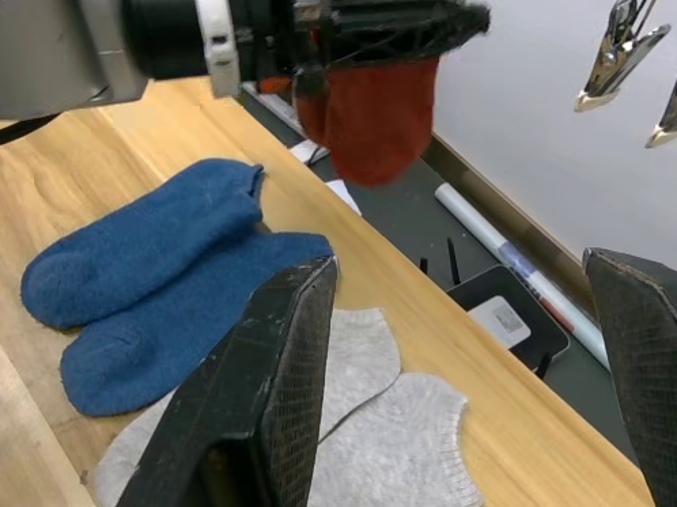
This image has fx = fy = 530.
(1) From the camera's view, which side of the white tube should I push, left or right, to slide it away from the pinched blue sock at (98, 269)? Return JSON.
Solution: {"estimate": "left"}
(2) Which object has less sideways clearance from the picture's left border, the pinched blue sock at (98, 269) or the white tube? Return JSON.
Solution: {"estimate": "the pinched blue sock"}
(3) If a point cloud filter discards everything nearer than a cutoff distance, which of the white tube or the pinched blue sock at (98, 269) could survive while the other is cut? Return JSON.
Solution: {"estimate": "the white tube"}
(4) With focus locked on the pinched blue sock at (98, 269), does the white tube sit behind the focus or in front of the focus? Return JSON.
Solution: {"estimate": "behind the focus"}
